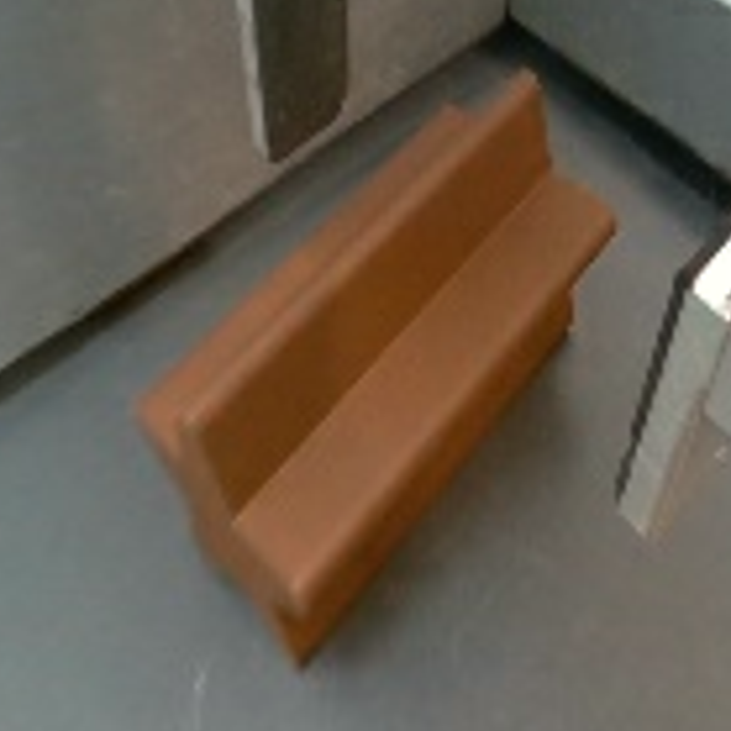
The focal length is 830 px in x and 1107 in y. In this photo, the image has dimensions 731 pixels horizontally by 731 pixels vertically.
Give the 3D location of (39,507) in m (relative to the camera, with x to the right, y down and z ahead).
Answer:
(-0.080, 0.026, 0.204)

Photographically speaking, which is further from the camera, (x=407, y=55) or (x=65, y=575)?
(x=407, y=55)

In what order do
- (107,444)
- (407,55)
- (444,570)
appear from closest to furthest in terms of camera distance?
(444,570) → (107,444) → (407,55)

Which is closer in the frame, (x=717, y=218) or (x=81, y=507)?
(x=81, y=507)

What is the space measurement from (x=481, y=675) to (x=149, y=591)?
0.251 ft

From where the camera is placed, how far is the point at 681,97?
0.238m

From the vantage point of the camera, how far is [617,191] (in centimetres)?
24.4

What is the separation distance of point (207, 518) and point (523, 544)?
70 millimetres

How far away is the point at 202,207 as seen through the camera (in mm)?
239

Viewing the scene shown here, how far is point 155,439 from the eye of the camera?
0.168 m

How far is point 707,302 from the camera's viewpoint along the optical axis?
105 millimetres

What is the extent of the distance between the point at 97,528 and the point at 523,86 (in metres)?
0.126

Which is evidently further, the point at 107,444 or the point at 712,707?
the point at 107,444

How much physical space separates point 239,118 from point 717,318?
0.168 m

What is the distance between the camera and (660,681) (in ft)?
0.540

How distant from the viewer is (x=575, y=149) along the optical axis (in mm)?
256

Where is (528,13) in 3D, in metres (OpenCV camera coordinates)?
(0.054, -0.087, 0.276)

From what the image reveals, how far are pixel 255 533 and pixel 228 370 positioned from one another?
0.023 meters

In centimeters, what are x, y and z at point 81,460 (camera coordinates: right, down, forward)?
(-7.1, 1.8, 21.0)

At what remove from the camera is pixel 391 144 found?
0.866 feet

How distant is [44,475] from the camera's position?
0.208m

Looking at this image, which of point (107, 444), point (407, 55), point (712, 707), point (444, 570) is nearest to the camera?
point (712, 707)

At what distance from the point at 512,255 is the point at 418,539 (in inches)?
2.08
